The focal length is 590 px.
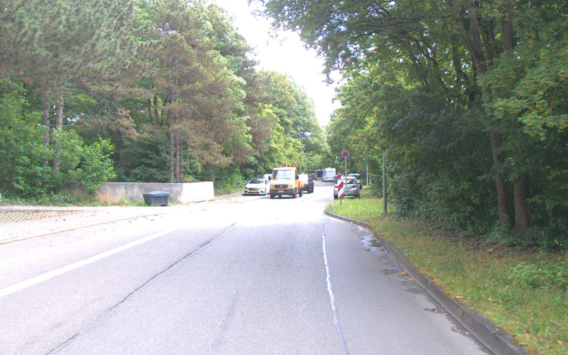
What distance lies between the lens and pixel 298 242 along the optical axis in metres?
14.0

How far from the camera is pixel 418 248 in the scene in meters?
11.0

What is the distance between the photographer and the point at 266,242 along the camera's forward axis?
14.1m

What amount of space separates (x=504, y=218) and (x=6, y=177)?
22.0m

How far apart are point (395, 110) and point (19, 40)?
1192cm

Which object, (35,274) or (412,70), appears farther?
(412,70)

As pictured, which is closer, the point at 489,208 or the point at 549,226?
the point at 549,226

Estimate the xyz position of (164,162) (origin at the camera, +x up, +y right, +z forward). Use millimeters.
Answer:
(1006, -8211, 40964)

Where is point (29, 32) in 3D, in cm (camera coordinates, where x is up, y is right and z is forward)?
(434, -800, 1880)

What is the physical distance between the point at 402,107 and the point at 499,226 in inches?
139

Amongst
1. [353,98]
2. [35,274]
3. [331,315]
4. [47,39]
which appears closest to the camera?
[331,315]

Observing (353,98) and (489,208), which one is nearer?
(489,208)

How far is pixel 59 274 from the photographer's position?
31.0 feet

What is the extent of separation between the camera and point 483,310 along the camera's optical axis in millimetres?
6124

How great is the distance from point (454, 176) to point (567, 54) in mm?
5636

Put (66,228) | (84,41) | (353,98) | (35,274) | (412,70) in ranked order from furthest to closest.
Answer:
(353,98), (84,41), (66,228), (412,70), (35,274)

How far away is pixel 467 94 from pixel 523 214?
5639 mm

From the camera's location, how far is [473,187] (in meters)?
12.0

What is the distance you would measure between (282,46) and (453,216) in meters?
5.16

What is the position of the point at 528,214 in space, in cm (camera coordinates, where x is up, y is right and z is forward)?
(-63, 430, 1034)

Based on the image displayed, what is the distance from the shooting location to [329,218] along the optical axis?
22.4 meters

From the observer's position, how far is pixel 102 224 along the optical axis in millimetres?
19272

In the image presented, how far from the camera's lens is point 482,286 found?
668 cm
